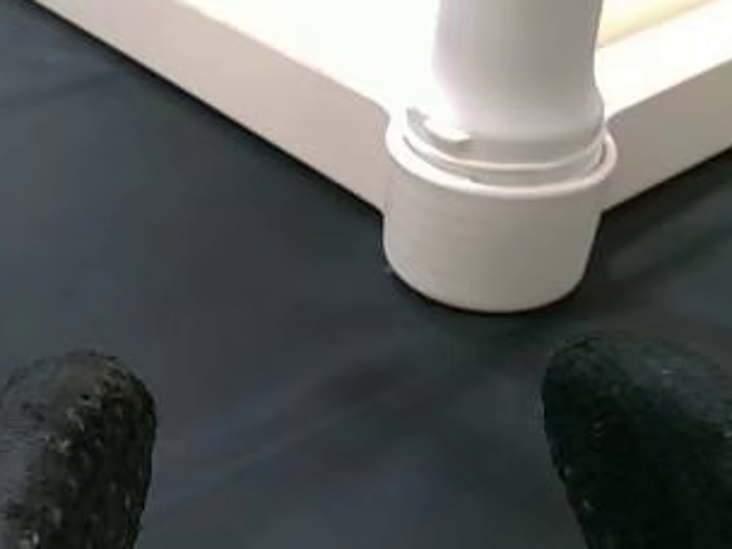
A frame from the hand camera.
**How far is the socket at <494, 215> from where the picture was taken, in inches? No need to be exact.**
9

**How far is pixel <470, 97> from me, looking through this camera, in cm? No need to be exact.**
23

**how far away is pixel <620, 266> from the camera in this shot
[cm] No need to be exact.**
27

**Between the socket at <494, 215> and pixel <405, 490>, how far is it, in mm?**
74

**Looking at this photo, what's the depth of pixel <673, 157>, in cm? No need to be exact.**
30

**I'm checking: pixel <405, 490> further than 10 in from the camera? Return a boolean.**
false

